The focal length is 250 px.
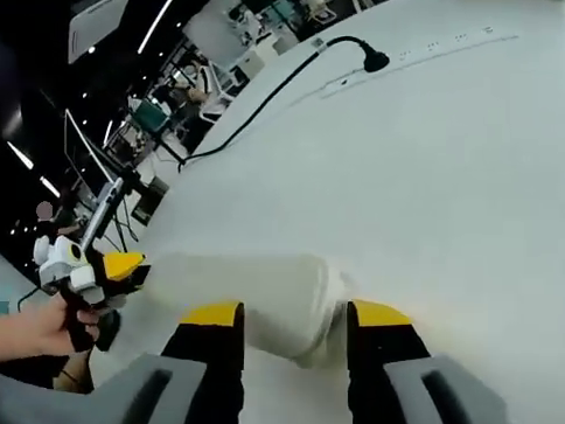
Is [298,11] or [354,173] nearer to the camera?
[354,173]

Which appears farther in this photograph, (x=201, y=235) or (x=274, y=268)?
(x=201, y=235)

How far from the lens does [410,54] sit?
9.64 inches

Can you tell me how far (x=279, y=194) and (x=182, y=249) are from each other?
0.177m

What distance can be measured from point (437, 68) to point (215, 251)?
0.320 meters

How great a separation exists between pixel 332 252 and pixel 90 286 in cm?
24.7

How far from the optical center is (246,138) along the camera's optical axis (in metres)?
0.422

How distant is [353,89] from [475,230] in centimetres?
24.5

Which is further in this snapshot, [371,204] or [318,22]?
[318,22]

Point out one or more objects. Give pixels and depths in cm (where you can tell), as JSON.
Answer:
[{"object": "black cable", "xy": [278, 90]}, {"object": "cutlery case", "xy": [276, 292]}, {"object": "white counter", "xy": [465, 154], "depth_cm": 13.2}]

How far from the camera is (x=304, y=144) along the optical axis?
278 mm

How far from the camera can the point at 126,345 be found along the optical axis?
284 millimetres

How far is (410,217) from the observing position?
0.140m

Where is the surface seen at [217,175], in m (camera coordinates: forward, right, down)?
(0.404, -0.109, -0.060)

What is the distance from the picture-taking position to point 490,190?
10.7 centimetres

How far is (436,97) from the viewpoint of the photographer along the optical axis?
6.98 inches

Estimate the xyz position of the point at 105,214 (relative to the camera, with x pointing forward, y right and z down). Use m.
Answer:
(0.487, -0.427, 0.014)

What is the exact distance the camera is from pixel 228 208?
1.003 feet
